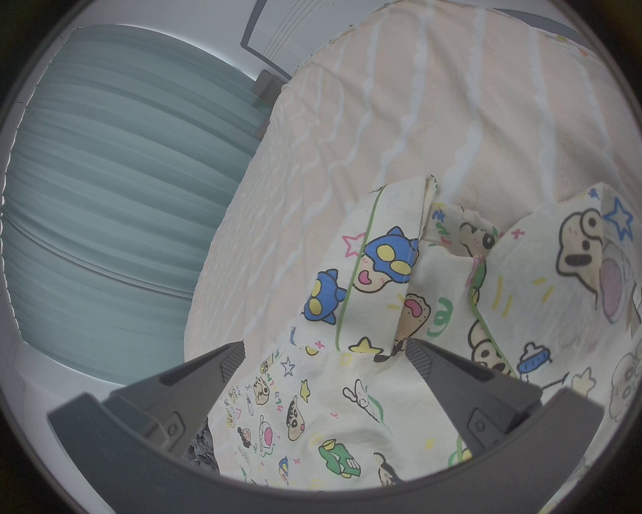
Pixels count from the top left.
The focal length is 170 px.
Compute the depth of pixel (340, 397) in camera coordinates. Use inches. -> Roughly 4.9 in.
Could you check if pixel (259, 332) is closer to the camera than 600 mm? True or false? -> true
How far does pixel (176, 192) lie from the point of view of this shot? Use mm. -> The camera is 935 mm from pixel (176, 192).
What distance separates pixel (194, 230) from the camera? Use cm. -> About 110.9 cm.
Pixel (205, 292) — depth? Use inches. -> Somewhere near 28.4 in.
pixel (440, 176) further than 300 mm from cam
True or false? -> false
